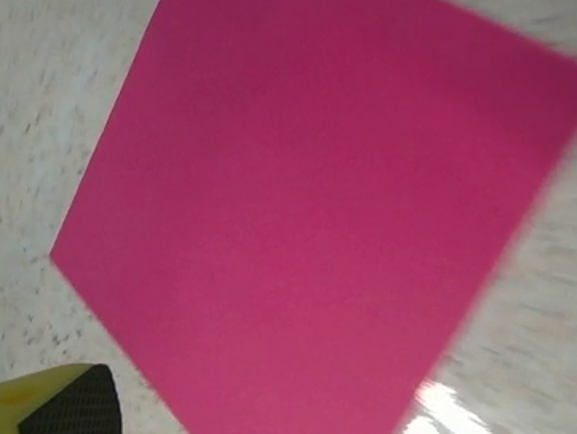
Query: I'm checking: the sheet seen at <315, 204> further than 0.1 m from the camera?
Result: Yes.
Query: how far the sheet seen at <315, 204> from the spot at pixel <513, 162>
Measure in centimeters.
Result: About 7.3 cm apart.
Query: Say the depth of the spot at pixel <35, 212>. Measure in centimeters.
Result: Looks like 33.0 cm.
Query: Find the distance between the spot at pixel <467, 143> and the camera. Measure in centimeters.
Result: Around 18.6 cm.
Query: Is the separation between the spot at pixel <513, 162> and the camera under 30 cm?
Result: Yes.
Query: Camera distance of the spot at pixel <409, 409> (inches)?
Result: It's about 7.8 in away.
